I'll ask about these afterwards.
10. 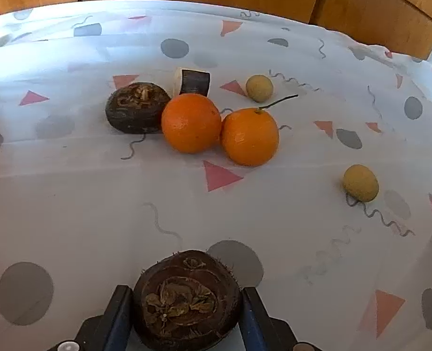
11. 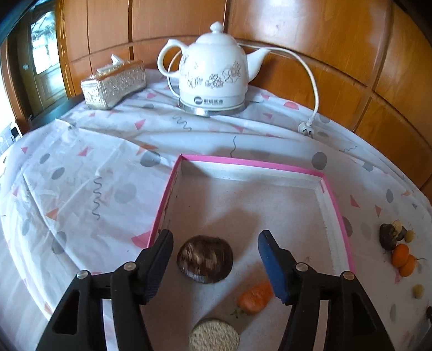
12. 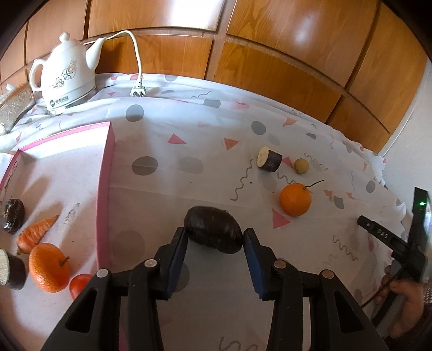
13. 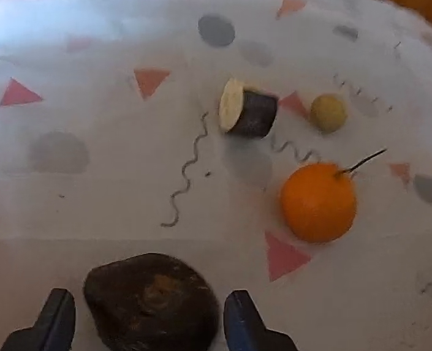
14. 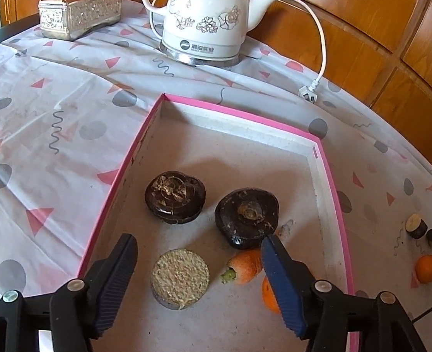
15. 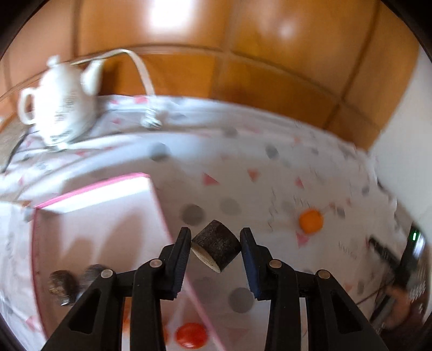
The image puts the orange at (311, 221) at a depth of 0.213 meters.
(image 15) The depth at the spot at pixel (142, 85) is 0.311 meters.
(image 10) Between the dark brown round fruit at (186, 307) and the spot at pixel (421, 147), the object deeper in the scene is the spot at pixel (421, 147).
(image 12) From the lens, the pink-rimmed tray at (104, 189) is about 0.125 meters away.
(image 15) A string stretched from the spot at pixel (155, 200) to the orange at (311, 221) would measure 0.213 meters.
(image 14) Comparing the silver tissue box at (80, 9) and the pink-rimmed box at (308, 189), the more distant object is the silver tissue box.
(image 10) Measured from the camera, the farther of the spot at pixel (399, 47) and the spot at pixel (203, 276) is the spot at pixel (399, 47).
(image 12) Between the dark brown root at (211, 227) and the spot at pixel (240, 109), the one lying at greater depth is the spot at pixel (240, 109).
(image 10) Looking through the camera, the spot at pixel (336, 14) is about 0.448 meters away.
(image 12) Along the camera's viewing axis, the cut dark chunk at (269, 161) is 0.206 meters out.
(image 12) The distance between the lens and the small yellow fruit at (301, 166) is 0.234 meters.
